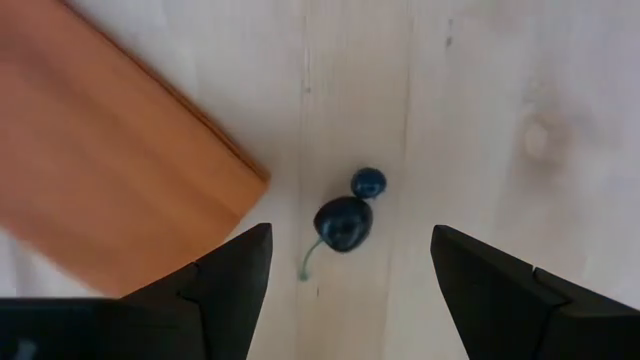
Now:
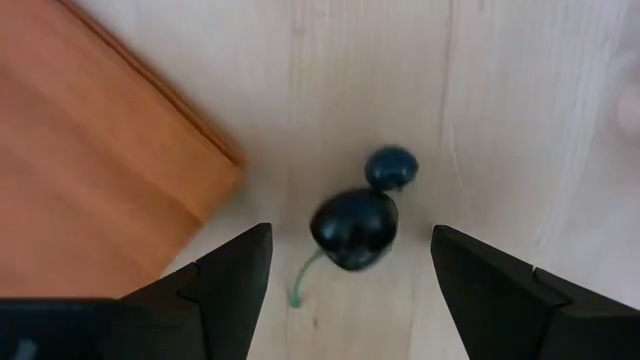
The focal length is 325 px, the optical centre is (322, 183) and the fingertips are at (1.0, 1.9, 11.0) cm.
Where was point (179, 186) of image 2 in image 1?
[225, 194]
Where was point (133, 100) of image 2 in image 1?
[195, 138]
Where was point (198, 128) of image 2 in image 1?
[238, 156]
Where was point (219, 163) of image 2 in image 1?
[252, 180]
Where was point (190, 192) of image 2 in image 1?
[232, 199]
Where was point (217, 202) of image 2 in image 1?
[250, 205]
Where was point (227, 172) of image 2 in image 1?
[258, 186]
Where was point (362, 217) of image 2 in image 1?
[349, 217]
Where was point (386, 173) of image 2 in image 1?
[365, 187]
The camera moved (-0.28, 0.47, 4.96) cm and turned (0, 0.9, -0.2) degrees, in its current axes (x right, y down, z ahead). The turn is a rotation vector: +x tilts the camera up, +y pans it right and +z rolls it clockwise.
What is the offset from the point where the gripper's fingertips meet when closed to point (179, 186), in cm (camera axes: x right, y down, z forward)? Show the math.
Match in image 1: (225, 194)
Lens distortion: small
With the camera's turn undone = (225, 194) rotated by (0, -0.9, 0.2) degrees = (219, 194)
Disparity in x = 219 - 179 = 40 px
Pixels from centre = 219 - 322 = -103 px
Depth = (focal length * move right - pixels from centre * move ahead) / disparity = (325 * (-0.28) - (-103) * 4.96) / 40 = (-91 - (-510.88)) / 40 = 419.88 / 40 = 10.5 cm
Right of the camera = (x - centre x) * depth / focal length = (179 - 322) * 10.5 / 325 = -4.6 cm
Down from the camera = (y - centre y) * depth / focal length = (186 - 183) * 10.5 / 325 = 0.1 cm
From the fingertips = (right, down, depth) - fingertips = (-4.6, 0.1, 10.5) - (1.0, 1.9, 11.0) = (-5.6, -1.8, -0.5) cm
Would the fingertips close on that exact spot? no
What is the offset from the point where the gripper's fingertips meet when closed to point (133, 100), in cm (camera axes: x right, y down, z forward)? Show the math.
Match in image 1: (195, 138)
Lens distortion: small
With the camera's turn undone = (195, 138) rotated by (0, -0.9, 0.2) degrees = (189, 137)
Disparity in x = 189 - 133 = 56 px
Pixels from centre = 189 - 322 = -133 px
Depth = (focal length * move right - pixels from centre * move ahead) / disparity = (325 * (-0.28) - (-133) * 4.96) / 56 = (-91 - (-659.68)) / 56 = 568.68 / 56 = 10.2 cm
Right of the camera = (x - centre x) * depth / focal length = (133 - 322) * 10.2 / 325 = -5.9 cm
Down from the camera = (y - centre y) * depth / focal length = (100 - 183) * 10.2 / 325 = -2.6 cm
From the fingertips = (right, down, depth) - fingertips = (-5.9, -2.6, 10.2) - (1.0, 1.9, 11.0) = (-6.9, -4.5, -0.8) cm
Would the fingertips close on that exact spot? no
